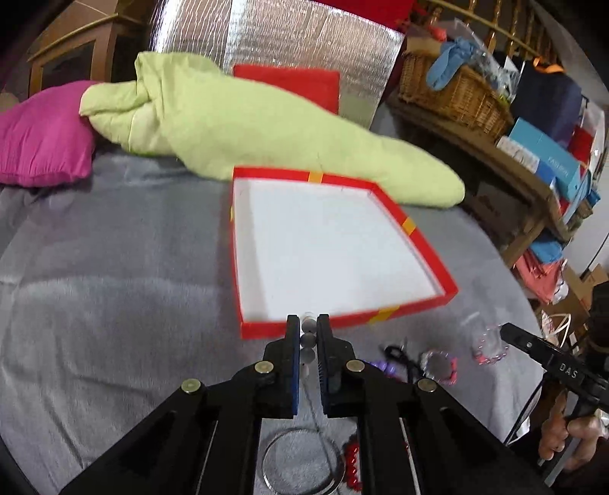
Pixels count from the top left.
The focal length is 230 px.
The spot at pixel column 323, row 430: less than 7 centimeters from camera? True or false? False.
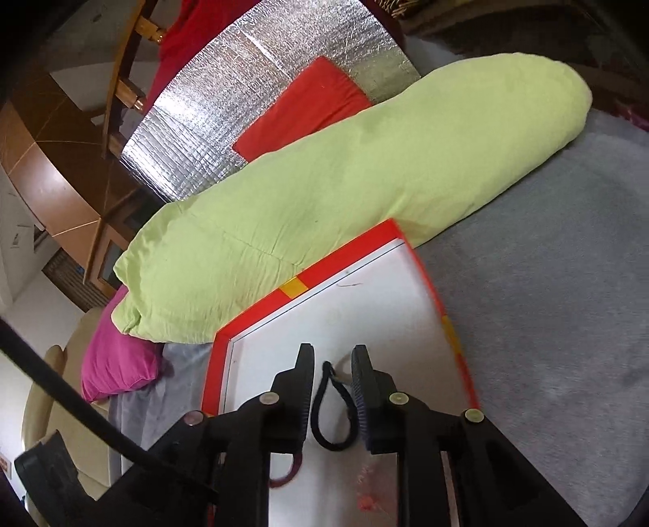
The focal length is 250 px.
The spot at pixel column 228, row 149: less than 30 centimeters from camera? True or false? False.
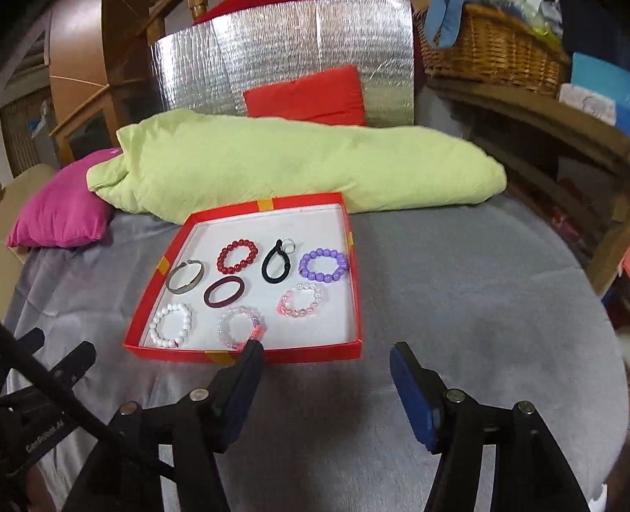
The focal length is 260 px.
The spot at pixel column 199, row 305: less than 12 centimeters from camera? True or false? False.
